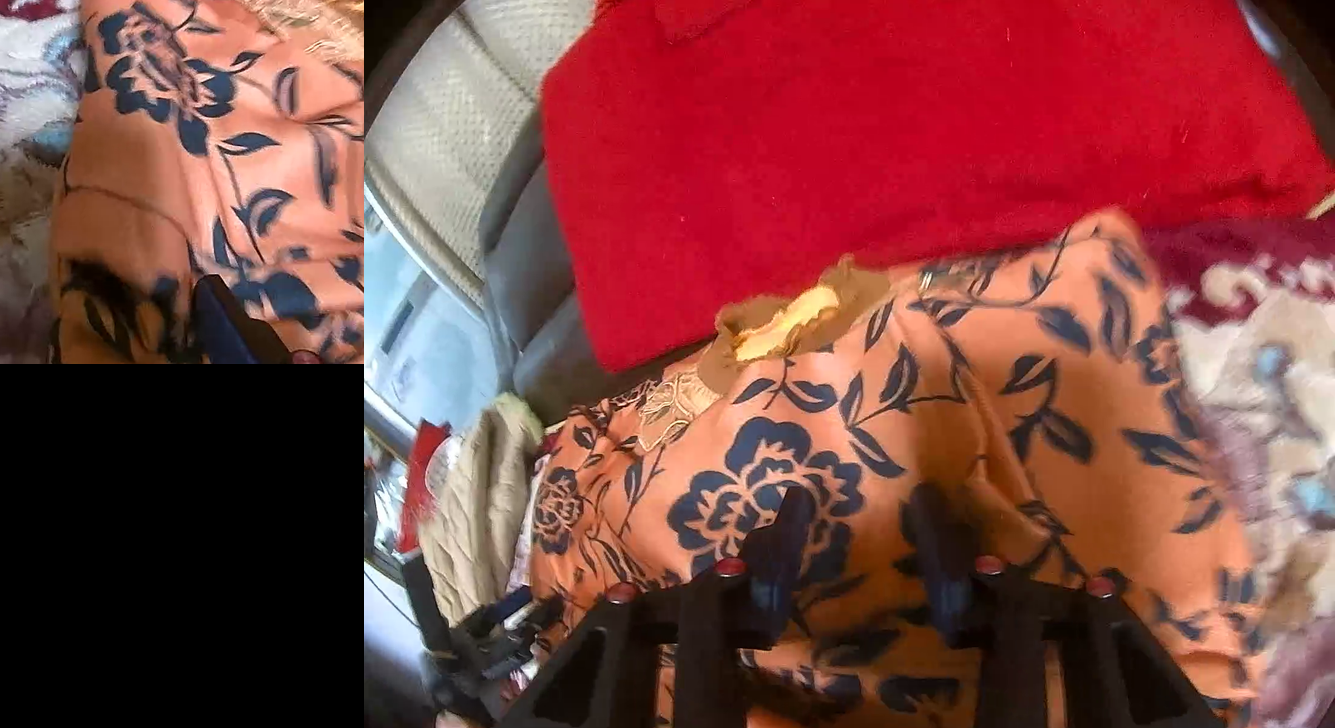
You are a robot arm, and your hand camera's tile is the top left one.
Pixel (322, 232) appears at a camera distance of 15.5 cm.
Pixel (148, 177) has a depth from the camera of 12.7 cm.
The offset in depth of pixel (355, 10) relative to pixel (70, 9) is 5.3 cm.
Measured from the camera, pixel (221, 200) sits behind pixel (146, 324) by 3.3 cm.
